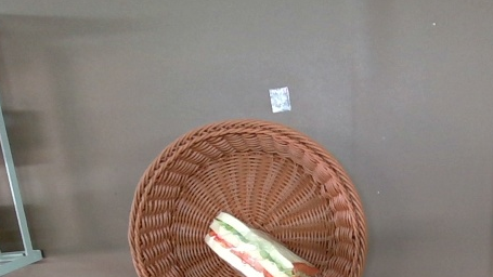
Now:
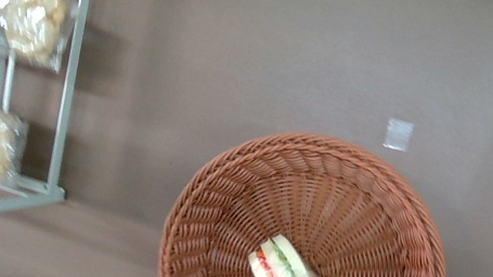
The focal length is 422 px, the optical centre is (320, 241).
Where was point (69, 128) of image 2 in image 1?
[23, 198]
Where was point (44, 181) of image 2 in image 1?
[21, 249]
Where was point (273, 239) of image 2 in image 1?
[217, 218]
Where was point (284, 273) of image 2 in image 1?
[233, 237]
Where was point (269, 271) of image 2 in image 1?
[222, 241]
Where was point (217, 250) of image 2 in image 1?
[179, 246]
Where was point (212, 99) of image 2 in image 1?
[126, 130]
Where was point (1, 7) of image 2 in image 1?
out of view
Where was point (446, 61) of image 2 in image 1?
[291, 28]
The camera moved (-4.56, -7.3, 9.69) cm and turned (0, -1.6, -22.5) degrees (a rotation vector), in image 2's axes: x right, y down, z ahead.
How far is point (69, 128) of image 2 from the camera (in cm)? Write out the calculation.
In image 1: (23, 198)
Lens distortion: small
Corrected for the turn = (23, 198) rotated by (0, 1.6, 22.5) degrees = (78, 93)
Shift in y = 93 - 128 = -35 px
Pixels from centre = 93 - 241 = -148 px
Depth = (focal length · move down - pixels from centre · move ahead) / shift = (422 · (-7.3) - (-148) · 9.69) / (-35) = (-3080.6 - (-1434.12)) / (-35) = -1646.48 / (-35) = 47.0 cm
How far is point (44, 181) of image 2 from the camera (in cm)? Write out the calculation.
In image 1: (21, 249)
Lens distortion: small
Corrected for the turn = (21, 249) rotated by (0, 1.6, 22.5) degrees = (57, 138)
Shift in y = 138 - 181 = -43 px
Pixels from centre = 138 - 241 = -103 px
Depth = (focal length · move down - pixels from centre · move ahead) / shift = (422 · (-7.3) - (-103) · 9.69) / (-43) = (-3080.6 - (-998.07)) / (-43) = -2082.53 / (-43) = 48.4 cm
